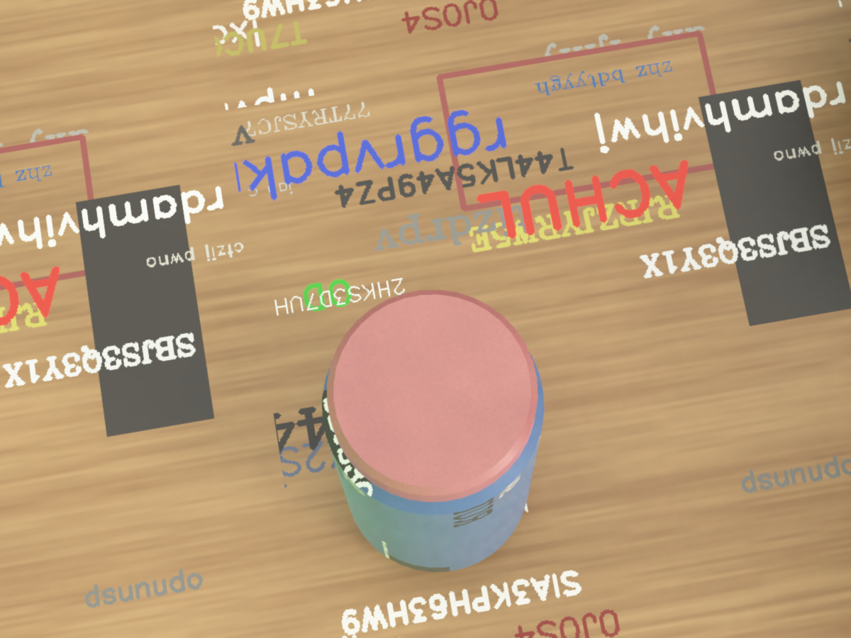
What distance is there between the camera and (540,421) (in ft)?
1.868

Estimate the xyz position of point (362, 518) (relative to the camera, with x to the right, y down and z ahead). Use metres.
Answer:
(-0.020, 0.065, 0.636)

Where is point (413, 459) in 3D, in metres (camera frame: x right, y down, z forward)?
(-0.003, 0.039, 0.548)

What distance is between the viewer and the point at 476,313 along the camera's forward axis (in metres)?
0.558

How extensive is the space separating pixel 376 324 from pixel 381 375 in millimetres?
15

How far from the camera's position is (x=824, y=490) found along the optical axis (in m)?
0.697

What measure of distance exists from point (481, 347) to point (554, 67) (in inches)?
8.42

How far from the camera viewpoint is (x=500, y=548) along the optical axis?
0.693 m

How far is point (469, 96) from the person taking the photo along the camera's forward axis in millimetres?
738

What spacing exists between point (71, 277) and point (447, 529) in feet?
0.672

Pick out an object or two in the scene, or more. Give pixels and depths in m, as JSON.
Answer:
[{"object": "jar", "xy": [434, 427], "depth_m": 0.550}]

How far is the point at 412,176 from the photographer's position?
73.0cm

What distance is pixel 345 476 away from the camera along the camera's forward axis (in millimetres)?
573

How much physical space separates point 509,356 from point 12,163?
10.34 inches

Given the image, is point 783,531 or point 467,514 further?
point 783,531

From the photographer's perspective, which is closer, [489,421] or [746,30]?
[489,421]

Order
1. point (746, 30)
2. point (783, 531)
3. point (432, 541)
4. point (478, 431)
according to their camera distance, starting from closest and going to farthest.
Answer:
point (478, 431), point (432, 541), point (783, 531), point (746, 30)

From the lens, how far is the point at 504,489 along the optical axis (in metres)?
0.566
